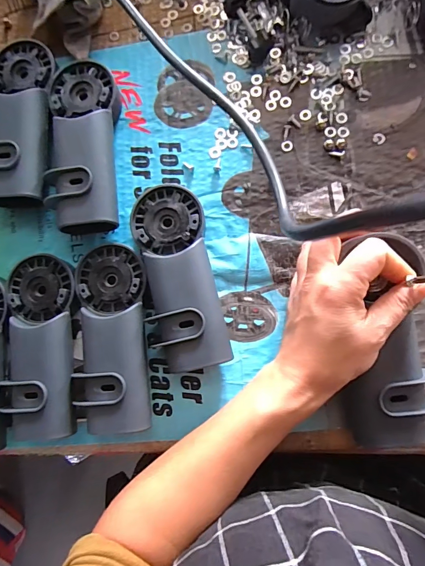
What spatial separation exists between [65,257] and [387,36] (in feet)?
1.18

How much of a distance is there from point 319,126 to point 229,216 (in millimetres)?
115

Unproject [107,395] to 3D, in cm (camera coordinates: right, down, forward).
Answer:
(-8.7, 9.3, 28.2)

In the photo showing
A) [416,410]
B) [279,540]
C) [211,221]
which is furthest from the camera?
[211,221]

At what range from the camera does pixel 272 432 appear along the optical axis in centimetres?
26.2

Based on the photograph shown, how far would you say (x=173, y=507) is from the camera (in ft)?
0.80

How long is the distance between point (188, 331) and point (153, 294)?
4.6 cm

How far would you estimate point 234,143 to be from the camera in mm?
348

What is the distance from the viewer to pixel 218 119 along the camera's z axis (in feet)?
1.16

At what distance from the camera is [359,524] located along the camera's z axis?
215mm

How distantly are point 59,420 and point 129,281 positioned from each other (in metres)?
0.13

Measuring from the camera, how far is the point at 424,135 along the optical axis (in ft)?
1.14

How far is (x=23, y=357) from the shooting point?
0.29 m

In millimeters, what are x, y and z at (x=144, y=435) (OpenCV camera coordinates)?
(-63, 138, 313)

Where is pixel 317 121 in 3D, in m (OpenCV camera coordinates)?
(0.092, -0.146, 0.349)

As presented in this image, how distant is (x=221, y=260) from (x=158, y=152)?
122mm

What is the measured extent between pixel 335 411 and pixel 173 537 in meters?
0.17

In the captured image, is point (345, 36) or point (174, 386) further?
point (345, 36)

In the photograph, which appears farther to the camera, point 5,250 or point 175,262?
point 5,250

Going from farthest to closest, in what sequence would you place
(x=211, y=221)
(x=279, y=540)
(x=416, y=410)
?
1. (x=211, y=221)
2. (x=416, y=410)
3. (x=279, y=540)

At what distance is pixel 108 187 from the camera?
1.043 ft

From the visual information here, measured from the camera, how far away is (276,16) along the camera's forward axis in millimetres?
358

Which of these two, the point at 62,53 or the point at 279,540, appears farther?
the point at 62,53
